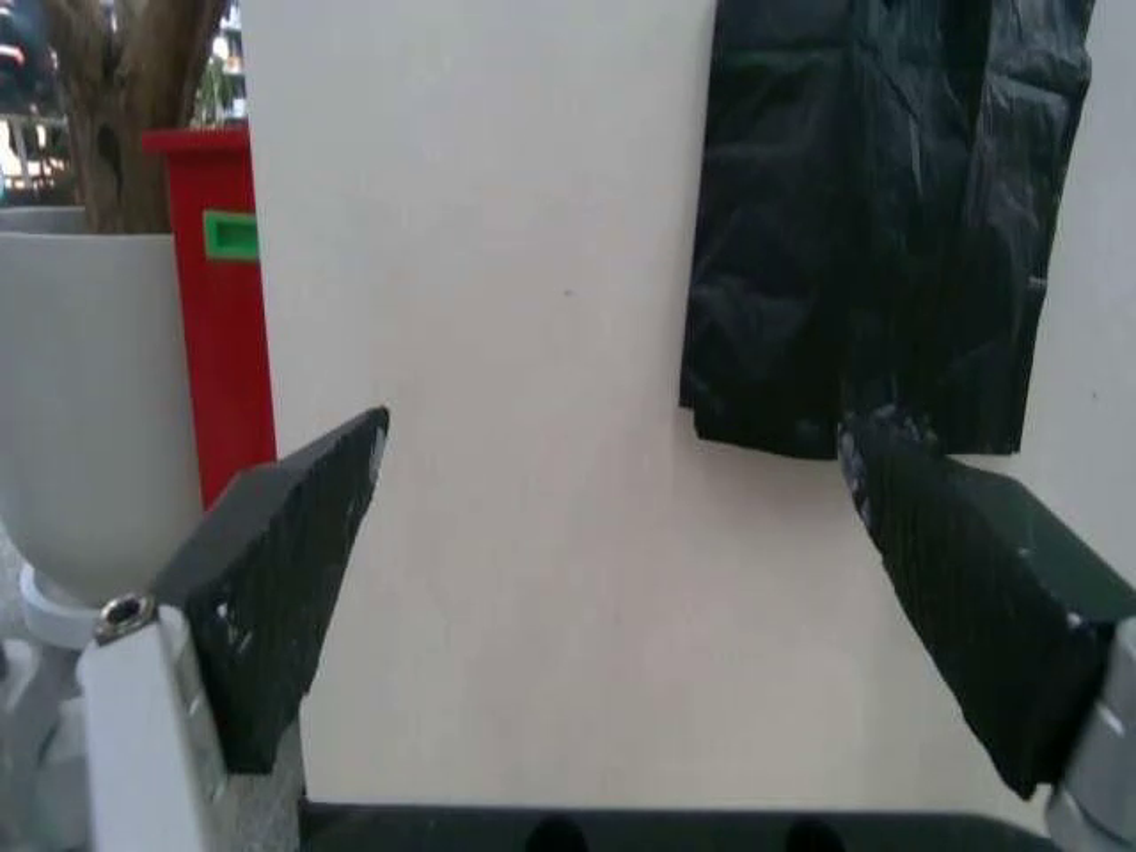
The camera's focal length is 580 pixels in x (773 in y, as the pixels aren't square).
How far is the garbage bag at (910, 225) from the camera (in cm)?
46.5
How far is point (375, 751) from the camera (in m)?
0.617
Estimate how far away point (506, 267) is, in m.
0.509
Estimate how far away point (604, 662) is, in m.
0.594
